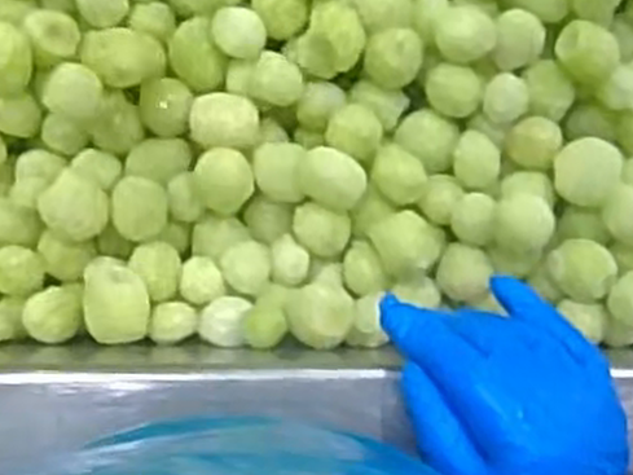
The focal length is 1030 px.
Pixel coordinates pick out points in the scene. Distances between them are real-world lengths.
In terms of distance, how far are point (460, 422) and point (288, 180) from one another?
166 mm

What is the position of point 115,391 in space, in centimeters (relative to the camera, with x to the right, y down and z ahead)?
(-8.3, 6.6, 44.0)

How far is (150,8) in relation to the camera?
1.814 ft

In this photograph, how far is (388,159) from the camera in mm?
516

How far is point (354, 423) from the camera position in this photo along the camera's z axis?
1.475 feet

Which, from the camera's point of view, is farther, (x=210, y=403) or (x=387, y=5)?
(x=387, y=5)

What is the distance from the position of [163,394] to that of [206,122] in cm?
14.9

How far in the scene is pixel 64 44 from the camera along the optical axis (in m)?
0.539

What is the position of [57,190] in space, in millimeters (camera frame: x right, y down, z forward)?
(-123, -21, 519)

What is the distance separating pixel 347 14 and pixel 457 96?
6.6 centimetres

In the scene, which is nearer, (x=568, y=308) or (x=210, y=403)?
(x=210, y=403)

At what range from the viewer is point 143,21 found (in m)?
0.552

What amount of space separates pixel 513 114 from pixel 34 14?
0.788ft

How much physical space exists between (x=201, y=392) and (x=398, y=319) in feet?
0.299

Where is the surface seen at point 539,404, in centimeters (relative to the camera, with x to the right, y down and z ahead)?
(9.1, 6.8, 41.1)

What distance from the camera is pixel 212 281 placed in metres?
0.524

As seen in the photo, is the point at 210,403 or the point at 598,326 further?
the point at 598,326

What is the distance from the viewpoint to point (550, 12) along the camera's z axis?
51.6 centimetres

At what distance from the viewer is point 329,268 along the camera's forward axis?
20.51 inches

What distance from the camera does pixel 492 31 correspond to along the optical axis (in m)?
0.509

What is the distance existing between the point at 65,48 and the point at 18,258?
0.107 meters
